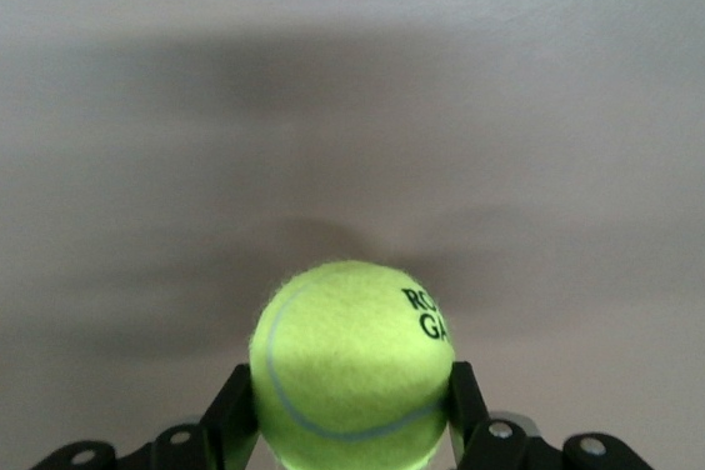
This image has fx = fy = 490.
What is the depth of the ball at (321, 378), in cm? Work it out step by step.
Actual size ≈ 5.8 cm
Opposite edges: (253, 378), (448, 378)
Size in the image = 448 - 253 = 195 px
Depth = focal length · actual size / size in the image = 490 · 5.8 / 195 = 14.6 cm
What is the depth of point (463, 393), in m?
0.14
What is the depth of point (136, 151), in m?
0.20
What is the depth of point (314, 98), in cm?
19.7
